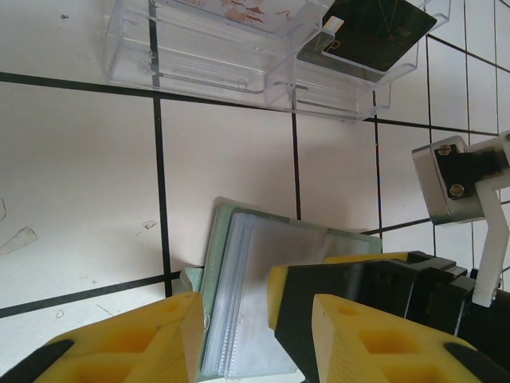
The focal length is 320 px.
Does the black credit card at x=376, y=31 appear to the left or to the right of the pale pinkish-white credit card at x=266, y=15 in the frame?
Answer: right
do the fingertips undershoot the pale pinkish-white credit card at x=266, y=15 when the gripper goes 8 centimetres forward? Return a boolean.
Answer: True
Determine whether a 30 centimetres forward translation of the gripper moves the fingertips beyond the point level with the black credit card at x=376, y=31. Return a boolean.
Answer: True
